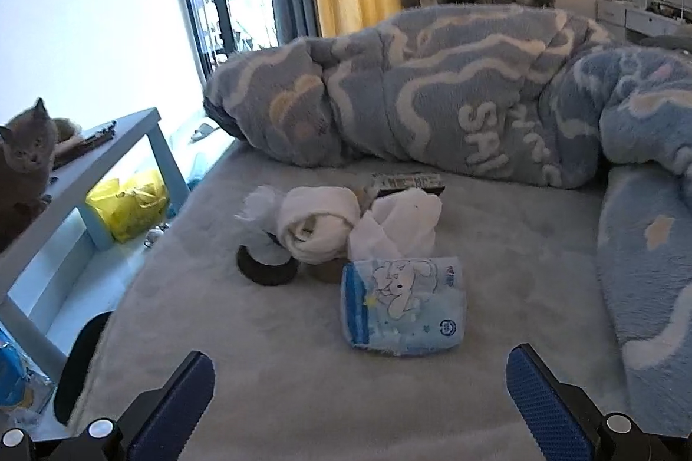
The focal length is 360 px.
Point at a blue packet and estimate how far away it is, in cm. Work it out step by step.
Pixel: (398, 306)
Opposite edges: (341, 309), (465, 305)
Apparent span = sqrt((465 - 341)^2 + (309 - 305)^2) = 124 px
True span ≈ 7.7 cm
Distance from the camera = focal length * true span / apparent span = 360 * 7.7 / 124 = 22.4 cm
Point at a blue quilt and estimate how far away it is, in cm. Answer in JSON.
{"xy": [523, 67], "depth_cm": 37.7}
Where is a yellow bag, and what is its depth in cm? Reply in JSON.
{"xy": [132, 206], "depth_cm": 115.0}
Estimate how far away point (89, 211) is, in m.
1.056
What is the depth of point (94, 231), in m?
1.108
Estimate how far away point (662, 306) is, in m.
0.169
